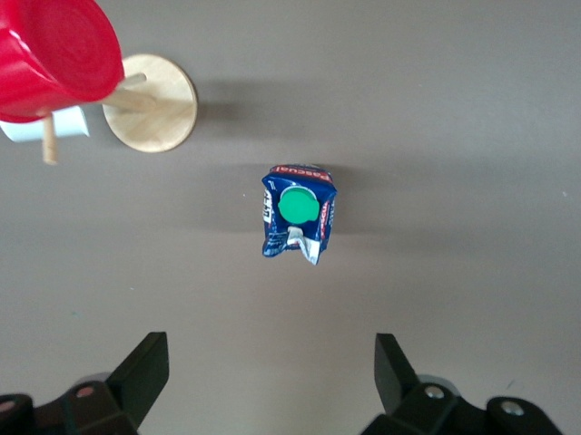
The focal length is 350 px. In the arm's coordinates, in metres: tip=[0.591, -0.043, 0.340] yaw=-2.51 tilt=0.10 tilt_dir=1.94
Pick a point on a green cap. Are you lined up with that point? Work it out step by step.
Green cap: at (300, 206)
Where the gripper would land: (292, 220)
Gap right in the image: about 0.013 m
Gap up in the image: about 0.049 m
Image right, in the arm's axes = (cos(yaw), sin(yaw)) = (cos(-2.51), sin(-2.51)) = (-0.807, -0.590)
Image up, in the arm's axes = (-sin(yaw), cos(yaw)) = (0.590, -0.807)
Move = gap right * image right + gap up * image up = 0.013 * (-0.807, -0.590) + 0.049 * (0.590, -0.807) = (0.018, -0.047) m
Goal = tip + move = (0.591, -0.043) + (0.018, -0.047) = (0.609, -0.090) m
Length of the move = sqrt(0.018^2 + (-0.047)^2) = 0.050 m
Lined up (within 0.02 m)? 0.050 >= 0.02, so no
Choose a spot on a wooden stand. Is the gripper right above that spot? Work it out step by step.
Wooden stand: at (152, 115)
Where the gripper would land: (292, 220)
Gap right in the image: about -0.182 m
Gap up in the image: about 0.148 m
Image right, in the arm's axes = (cos(yaw), sin(yaw)) = (cos(-2.51), sin(-2.51)) = (-0.807, -0.590)
Image up, in the arm's axes = (-sin(yaw), cos(yaw)) = (0.590, -0.807)
Move = gap right * image right + gap up * image up = -0.182 * (-0.807, -0.590) + 0.148 * (0.590, -0.807) = (0.234, -0.012) m
Goal = tip + move = (0.591, -0.043) + (0.234, -0.012) = (0.825, -0.055) m
Length of the move = sqrt(0.234^2 + (-0.012)^2) = 0.234 m
Lined up (within 0.02 m)? 0.234 >= 0.02, so no
